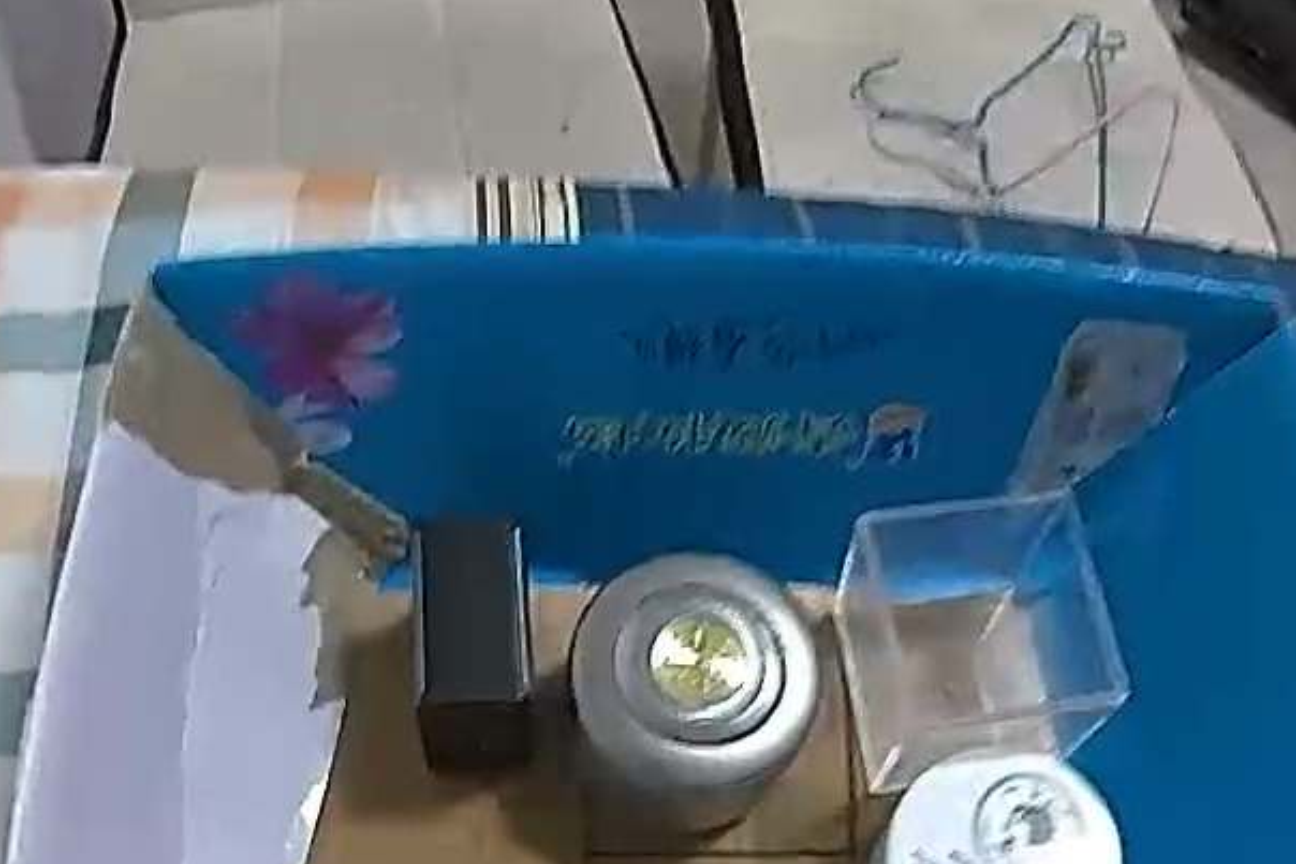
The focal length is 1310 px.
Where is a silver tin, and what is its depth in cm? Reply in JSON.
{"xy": [698, 667], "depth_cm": 33.8}
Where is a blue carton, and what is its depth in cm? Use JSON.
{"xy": [625, 397], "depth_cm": 35.7}
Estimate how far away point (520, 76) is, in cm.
92.8
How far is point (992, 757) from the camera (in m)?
0.332
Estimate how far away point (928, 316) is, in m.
0.334
